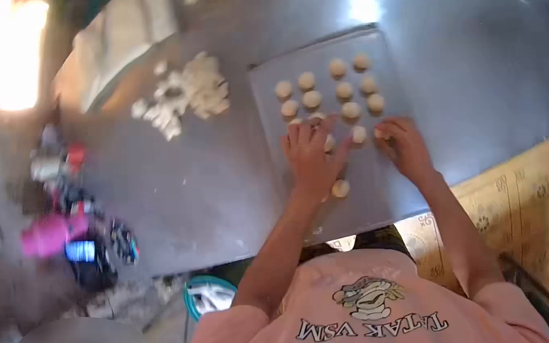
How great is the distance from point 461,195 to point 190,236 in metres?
1.56

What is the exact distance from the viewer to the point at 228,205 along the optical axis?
676 millimetres

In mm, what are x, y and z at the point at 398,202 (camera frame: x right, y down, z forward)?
(298, 77, 549)

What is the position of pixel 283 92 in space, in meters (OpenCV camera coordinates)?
(0.016, -0.180, 0.546)

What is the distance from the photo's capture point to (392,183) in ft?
1.85

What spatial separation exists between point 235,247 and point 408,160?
20.38 inches

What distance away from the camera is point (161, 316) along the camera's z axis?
133.9cm

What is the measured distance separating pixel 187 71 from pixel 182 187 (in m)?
0.34

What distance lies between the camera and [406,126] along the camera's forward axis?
45.5cm

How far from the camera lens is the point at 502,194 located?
3.864 feet

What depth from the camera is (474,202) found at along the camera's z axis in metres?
1.25

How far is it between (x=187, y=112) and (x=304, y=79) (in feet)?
1.13

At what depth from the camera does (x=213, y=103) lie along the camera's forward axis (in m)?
0.63

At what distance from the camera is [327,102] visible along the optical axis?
0.52 m

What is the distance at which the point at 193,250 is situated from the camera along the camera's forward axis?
75.1 centimetres

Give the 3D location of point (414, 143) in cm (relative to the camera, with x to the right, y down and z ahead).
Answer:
(27.4, -5.5, 43.2)
